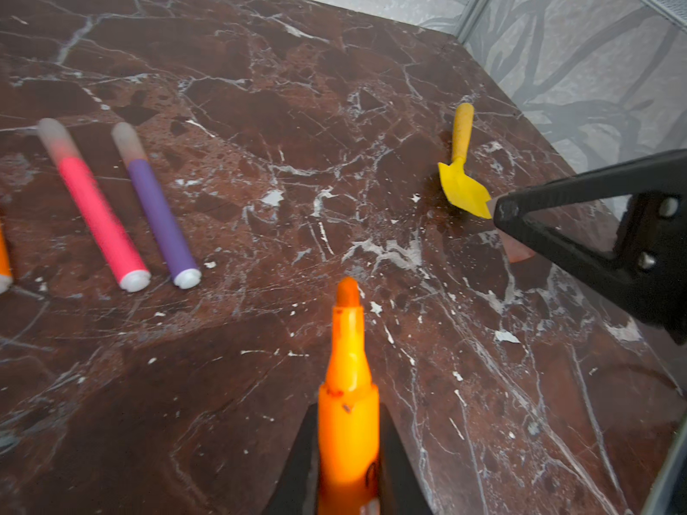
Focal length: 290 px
<question>Pixel (x=450, y=240) closer than pixel (x=609, y=289)?</question>
<answer>no</answer>
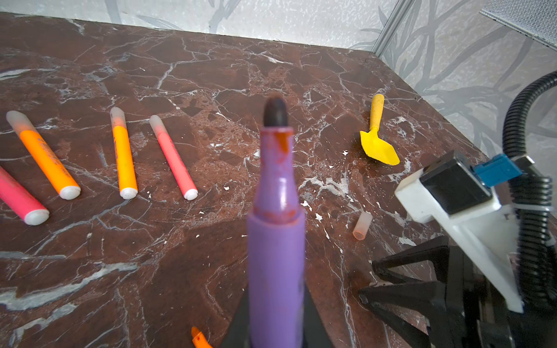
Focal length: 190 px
<question>Pixel (x=421, y=44) closer than pixel (x=311, y=158)?</question>
<answer>no</answer>
